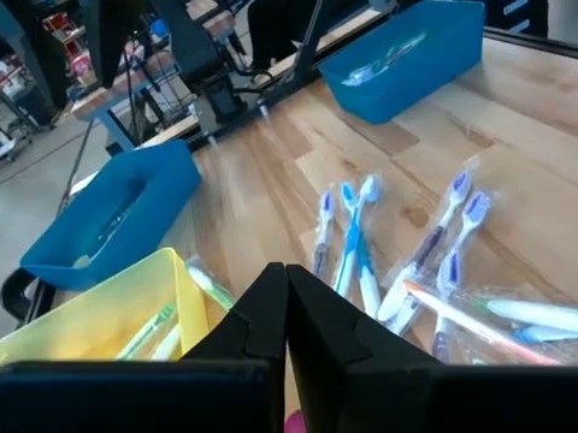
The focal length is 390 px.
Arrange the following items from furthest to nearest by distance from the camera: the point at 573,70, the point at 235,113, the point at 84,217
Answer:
the point at 235,113 > the point at 84,217 > the point at 573,70

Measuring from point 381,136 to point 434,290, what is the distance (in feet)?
0.82

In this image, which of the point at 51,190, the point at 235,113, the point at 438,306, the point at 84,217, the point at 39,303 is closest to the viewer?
the point at 438,306

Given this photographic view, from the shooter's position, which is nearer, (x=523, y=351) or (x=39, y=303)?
(x=523, y=351)

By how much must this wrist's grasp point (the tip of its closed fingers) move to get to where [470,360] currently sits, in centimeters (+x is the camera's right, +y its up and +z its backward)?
(11.9, -7.5, -15.7)

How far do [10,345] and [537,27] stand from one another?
0.99 m

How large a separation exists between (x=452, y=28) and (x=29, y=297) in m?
0.68

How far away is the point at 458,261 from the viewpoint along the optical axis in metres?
0.32

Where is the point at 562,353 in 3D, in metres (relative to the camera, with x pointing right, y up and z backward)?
(0.165, -0.083, -0.248)

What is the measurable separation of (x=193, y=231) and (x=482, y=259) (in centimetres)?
35.0

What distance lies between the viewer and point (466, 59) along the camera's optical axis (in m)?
0.52

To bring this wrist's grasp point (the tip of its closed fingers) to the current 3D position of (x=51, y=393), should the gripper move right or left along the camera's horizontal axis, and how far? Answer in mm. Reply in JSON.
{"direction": "left", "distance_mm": 21}

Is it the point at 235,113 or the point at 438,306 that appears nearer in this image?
the point at 438,306

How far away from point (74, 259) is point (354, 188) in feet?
1.48

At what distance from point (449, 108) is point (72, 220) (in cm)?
56.8

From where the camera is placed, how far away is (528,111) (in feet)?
1.40

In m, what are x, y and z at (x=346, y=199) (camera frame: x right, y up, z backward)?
(0.059, 0.018, -0.418)

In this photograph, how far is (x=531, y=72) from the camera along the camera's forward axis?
469 millimetres

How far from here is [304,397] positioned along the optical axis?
0.09m

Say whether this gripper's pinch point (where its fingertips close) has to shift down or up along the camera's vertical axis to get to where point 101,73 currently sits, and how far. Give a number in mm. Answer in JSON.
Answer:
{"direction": "up", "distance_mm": 116}

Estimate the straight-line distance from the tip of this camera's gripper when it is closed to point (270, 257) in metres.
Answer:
0.32

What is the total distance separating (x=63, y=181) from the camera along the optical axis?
358.2 centimetres

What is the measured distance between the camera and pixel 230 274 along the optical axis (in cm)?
43.0

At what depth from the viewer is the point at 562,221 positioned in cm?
31.7

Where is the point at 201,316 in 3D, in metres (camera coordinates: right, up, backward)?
(-0.088, -0.100, -0.381)

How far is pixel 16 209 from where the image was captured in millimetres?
3586

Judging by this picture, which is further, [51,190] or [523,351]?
[51,190]
